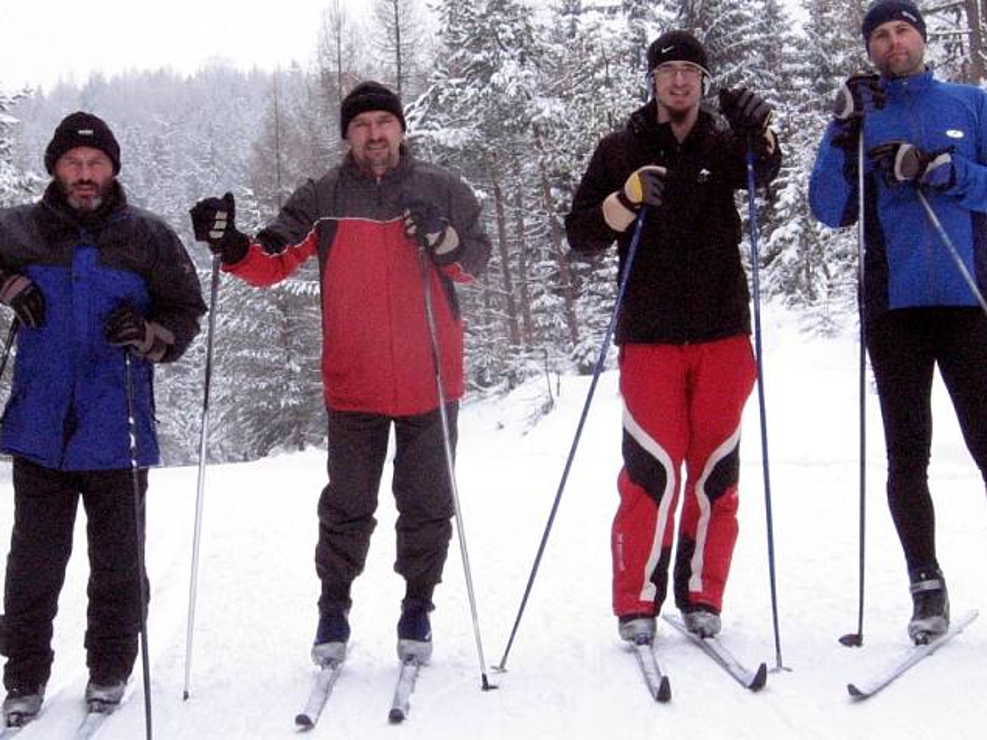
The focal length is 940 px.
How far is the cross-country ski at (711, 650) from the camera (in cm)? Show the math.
Opposite edges: (662, 620), (767, 679)
Actual size ~ 40.5 cm
Apparent size = sqrt((767 - 662)**2 + (679 - 620)**2) = 120 px
Depth = focal length * actual size / apparent size = 940 * 40.5 / 120 = 317.2 cm
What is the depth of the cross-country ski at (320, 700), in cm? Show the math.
Opposite edges: (332, 662), (301, 731)
Actual size ~ 26.4 cm
Apparent size = sqrt((332 - 301)**2 + (731 - 662)**2) = 76 px
Depth = focal length * actual size / apparent size = 940 * 26.4 / 76 = 326.5 cm
